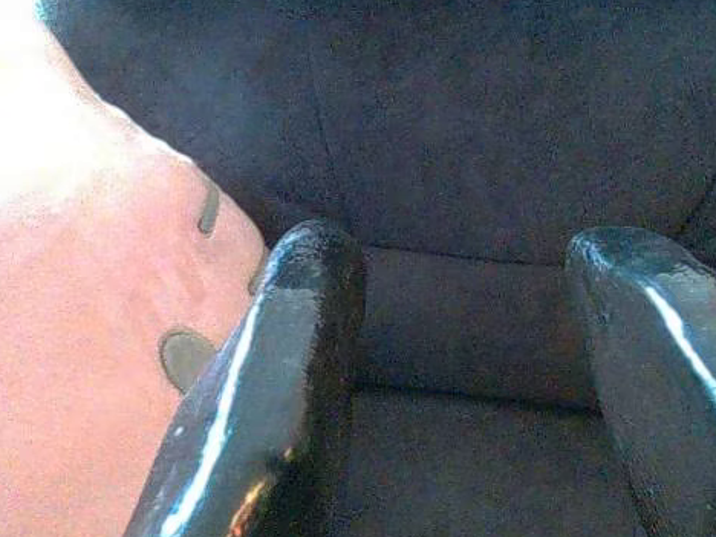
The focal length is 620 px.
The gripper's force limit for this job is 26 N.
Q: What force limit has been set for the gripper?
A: The gripper's force limit is 26 N.
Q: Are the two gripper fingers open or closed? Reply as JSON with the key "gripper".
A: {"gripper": "open"}
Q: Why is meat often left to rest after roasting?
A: To help it keep its juices
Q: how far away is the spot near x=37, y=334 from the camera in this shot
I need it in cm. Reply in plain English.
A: The spot near x=37, y=334 sits 22.4 centimeters from the camera.
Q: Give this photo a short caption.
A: Shiny gripper fingers over a dark surface
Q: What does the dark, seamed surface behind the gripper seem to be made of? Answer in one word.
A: Fabric
